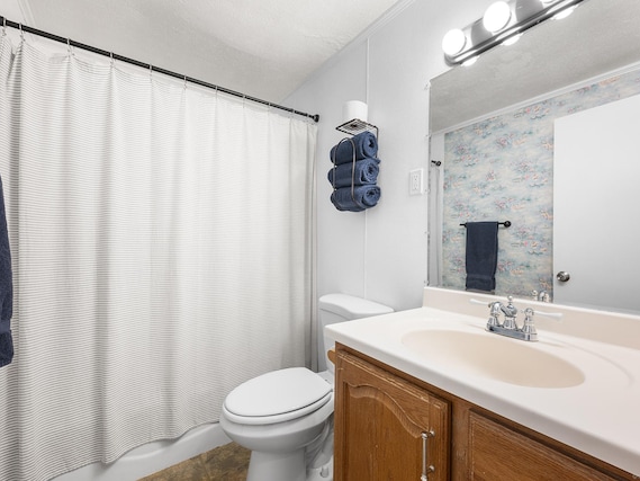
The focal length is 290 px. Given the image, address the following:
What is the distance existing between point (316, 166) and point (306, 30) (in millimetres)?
761

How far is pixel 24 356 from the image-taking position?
3.92ft

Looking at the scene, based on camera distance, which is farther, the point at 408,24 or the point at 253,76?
the point at 253,76

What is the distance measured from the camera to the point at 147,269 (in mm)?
1453

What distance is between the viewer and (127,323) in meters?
1.40

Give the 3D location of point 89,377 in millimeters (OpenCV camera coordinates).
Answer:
(-1021, 610, 1332)

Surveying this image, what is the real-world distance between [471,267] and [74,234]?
1.68 meters

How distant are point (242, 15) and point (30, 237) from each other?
1.38m

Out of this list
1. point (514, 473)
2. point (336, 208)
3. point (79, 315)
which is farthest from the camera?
point (336, 208)

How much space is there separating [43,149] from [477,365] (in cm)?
186

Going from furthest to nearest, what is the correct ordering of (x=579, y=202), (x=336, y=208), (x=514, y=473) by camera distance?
1. (x=336, y=208)
2. (x=579, y=202)
3. (x=514, y=473)

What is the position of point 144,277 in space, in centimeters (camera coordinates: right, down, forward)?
(-85, 18, 144)

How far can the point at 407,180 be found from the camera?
1.37 m

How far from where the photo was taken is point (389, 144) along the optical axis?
1462 mm

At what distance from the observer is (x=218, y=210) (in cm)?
164

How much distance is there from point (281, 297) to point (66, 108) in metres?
1.38

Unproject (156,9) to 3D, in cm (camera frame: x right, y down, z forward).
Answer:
(-80, -114, 147)

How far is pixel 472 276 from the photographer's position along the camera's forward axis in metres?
1.11

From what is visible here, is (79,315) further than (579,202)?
Yes

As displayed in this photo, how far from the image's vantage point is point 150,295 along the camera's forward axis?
146cm

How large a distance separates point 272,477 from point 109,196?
1407 millimetres

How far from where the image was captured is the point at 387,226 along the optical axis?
1.46 meters

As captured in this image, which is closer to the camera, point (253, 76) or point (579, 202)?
point (579, 202)
